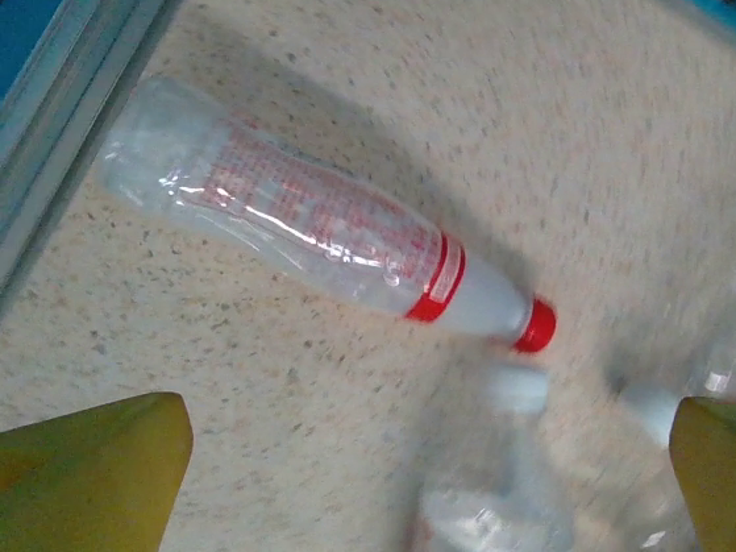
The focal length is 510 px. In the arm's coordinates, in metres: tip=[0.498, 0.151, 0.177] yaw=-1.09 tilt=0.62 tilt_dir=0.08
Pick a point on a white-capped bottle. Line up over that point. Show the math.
White-capped bottle: pixel (507, 480)
Spot straight below the gripper: (340, 334)
Gap right in the picture ≈ 0.088 m
Gap up in the picture ≈ -0.078 m
Picture right, in the arm's axes = (cos(yaw), sin(yaw)) = (cos(-1.09), sin(-1.09)) = (0.462, -0.887)
Picture up, in the arm's axes = (-sin(yaw), cos(yaw)) = (0.887, 0.462)
Move = gap right × picture right + gap up × picture up = 0.088 × (0.462, -0.887) + (-0.078) × (0.887, 0.462) = (-0.029, -0.114) m
Target = tip + move = (0.498, 0.151) + (-0.029, -0.114) = (0.469, 0.037) m
Length of the move = √((-0.029)² + (-0.114)²) = 0.118 m
Already lined up (within 0.02 m)? 0.118 ≥ 0.02, so no
